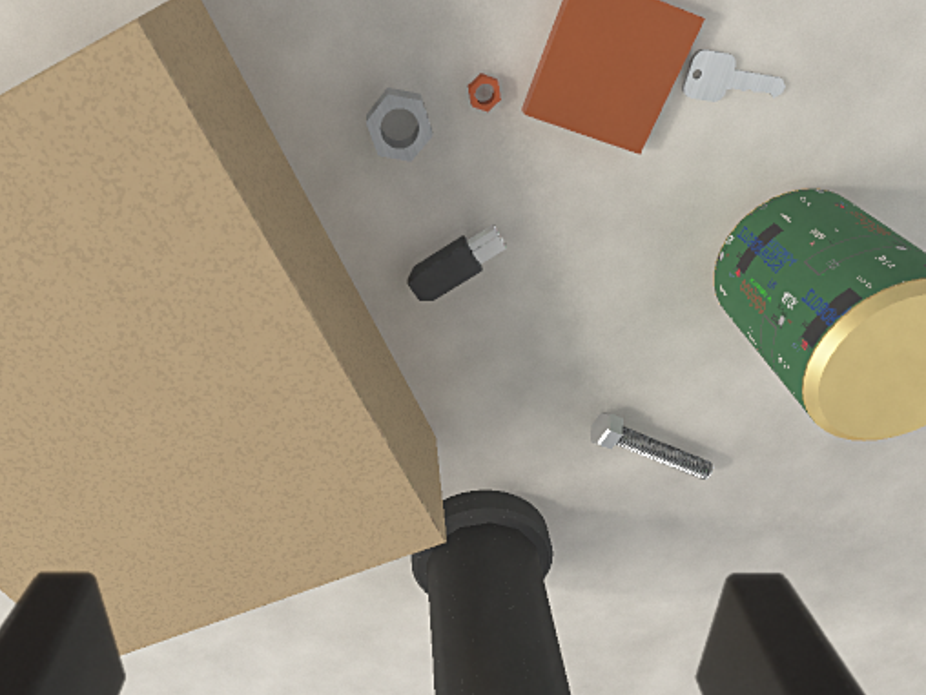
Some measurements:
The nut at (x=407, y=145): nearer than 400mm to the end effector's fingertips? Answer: Yes
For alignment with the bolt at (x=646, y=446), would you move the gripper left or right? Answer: Right
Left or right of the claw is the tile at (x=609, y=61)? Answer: Right
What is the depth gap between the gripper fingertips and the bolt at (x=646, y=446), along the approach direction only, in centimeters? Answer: 27.2cm
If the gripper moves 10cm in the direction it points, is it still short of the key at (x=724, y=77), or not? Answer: Yes
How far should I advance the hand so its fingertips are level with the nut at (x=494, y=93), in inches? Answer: 10.5in
